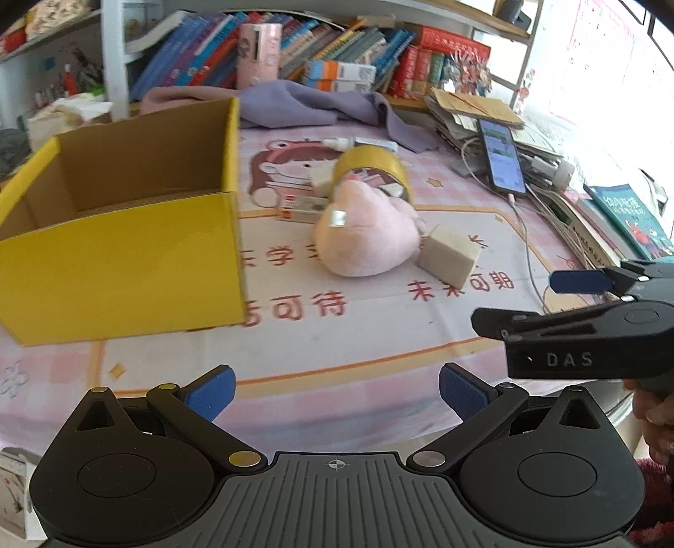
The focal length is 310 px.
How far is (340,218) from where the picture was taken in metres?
0.23

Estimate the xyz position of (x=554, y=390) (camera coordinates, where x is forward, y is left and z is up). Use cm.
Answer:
(23.3, -20.2, -9.3)

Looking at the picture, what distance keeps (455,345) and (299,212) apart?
0.672ft

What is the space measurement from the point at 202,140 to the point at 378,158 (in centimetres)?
19.6

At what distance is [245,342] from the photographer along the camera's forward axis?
0.753 feet

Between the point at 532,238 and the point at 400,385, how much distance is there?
32.4cm

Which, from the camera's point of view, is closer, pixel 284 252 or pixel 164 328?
pixel 164 328

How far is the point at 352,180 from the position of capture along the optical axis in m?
0.25

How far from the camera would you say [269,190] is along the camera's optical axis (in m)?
0.37

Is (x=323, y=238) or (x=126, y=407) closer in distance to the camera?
(x=126, y=407)

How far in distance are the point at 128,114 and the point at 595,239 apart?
2.915 feet

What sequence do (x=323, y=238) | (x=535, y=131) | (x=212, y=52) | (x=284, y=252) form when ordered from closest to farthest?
1. (x=323, y=238)
2. (x=284, y=252)
3. (x=212, y=52)
4. (x=535, y=131)

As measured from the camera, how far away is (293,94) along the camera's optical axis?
0.50 meters

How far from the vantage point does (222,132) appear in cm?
30.0

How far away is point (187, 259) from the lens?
17.3 cm

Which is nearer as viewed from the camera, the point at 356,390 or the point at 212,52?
the point at 356,390

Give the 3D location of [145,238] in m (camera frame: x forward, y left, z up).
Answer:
(0.152, 0.109, 0.030)

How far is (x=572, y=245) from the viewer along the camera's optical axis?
0.39m

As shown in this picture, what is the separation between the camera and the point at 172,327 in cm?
21.7

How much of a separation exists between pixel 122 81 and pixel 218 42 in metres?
0.22

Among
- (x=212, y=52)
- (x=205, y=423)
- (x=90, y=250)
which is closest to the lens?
(x=205, y=423)

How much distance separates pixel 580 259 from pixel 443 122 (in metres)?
0.38

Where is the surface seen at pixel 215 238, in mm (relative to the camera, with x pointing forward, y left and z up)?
(170, 71, 30)
